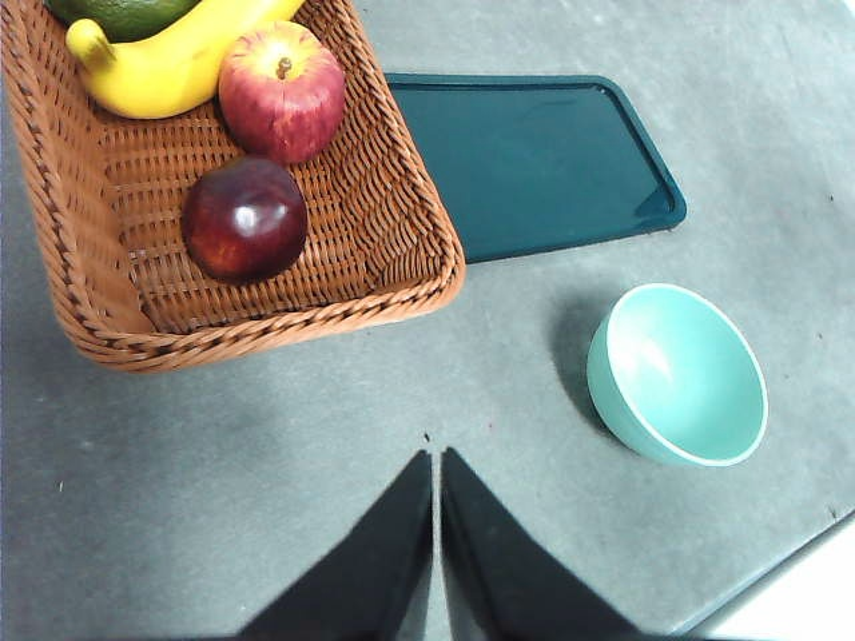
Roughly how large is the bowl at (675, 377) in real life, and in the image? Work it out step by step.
Physical size ≈ 11.8 cm
Opposite edges: (588, 367), (763, 380)
Size in the image = √((763 − 588)² + (380 − 367)²) = 175 px
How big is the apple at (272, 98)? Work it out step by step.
Physical size ≈ 7.1 cm
Opposite edges: (225, 122), (339, 65)
Size in the image = √((339 − 225)² + (122 − 65)²) = 127 px
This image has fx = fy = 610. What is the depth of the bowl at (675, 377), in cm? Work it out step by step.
Distance from the camera = focal length × physical size / size in the image = 610 × 11.8 / 175 = 41.1 cm
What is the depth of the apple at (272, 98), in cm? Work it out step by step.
Distance from the camera = focal length × physical size / size in the image = 610 × 7.1 / 127 = 34.1 cm
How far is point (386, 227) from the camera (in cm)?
36.5
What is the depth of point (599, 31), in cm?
61.2
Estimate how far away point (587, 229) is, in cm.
47.5
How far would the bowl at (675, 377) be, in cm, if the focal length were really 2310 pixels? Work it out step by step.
Distance from the camera = focal length × physical size / size in the image = 2310 × 11.8 / 175 = 155.8 cm
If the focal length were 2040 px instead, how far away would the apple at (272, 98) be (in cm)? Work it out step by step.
Distance from the camera = focal length × physical size / size in the image = 2040 × 7.1 / 127 = 114.0 cm
